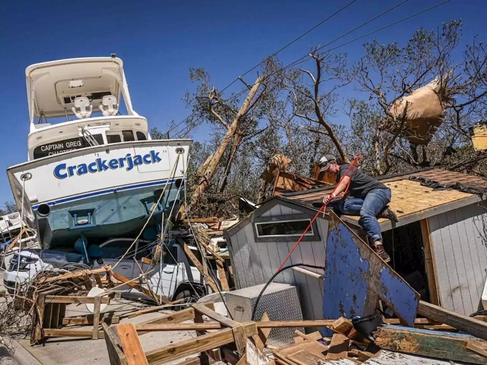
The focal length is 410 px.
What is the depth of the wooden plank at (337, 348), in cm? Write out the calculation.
Endpoints: (339, 333), (334, 360)
Physical size ≈ 27.7 cm
Size in the image = √((339 − 334)² + (360 − 333)²) = 27 px
Distance from the camera = focal length × physical size / size in the image = 410 × 27.7 / 27 = 420.6 cm
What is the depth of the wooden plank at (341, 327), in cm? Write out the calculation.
Endpoints: (332, 323), (351, 330)
Physical size ≈ 21.0 cm
Size in the image = √((351 − 332)² + (330 − 323)²) = 20 px
Distance from the camera = focal length × physical size / size in the image = 410 × 21.0 / 20 = 430.5 cm
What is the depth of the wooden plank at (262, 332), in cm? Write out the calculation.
Endpoints: (269, 317), (256, 347)
Physical size ≈ 32.3 cm
Size in the image = √((269 − 256)² + (347 − 317)²) = 33 px
Distance from the camera = focal length × physical size / size in the image = 410 × 32.3 / 33 = 401.3 cm
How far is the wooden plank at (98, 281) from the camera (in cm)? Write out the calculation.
Endpoints: (97, 273), (99, 287)
Physical size ≈ 31.5 cm
Size in the image = √((99 − 97)² + (287 − 273)²) = 14 px
Distance from the camera = focal length × physical size / size in the image = 410 × 31.5 / 14 = 922.5 cm
